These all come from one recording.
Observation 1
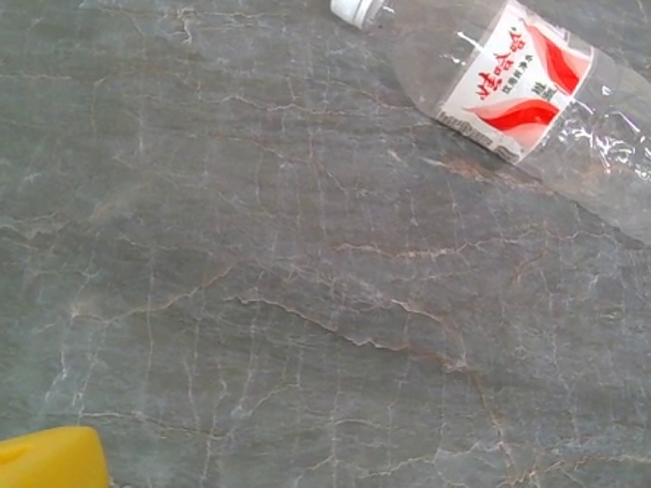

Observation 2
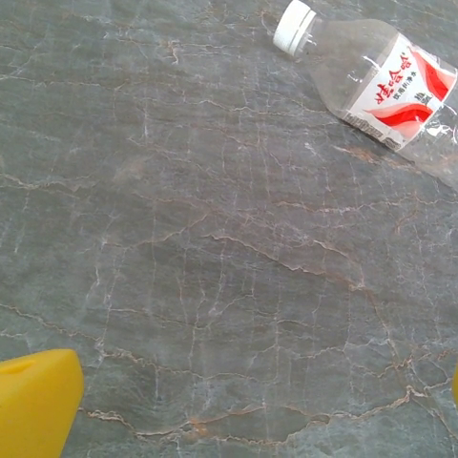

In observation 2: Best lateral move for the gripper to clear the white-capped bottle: left.
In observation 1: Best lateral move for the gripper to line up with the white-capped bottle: right.
